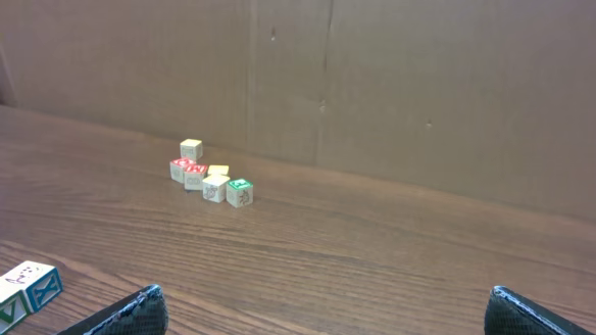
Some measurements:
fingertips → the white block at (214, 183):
0.422 meters
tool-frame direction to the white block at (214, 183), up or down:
down
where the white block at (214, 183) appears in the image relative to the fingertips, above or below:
above
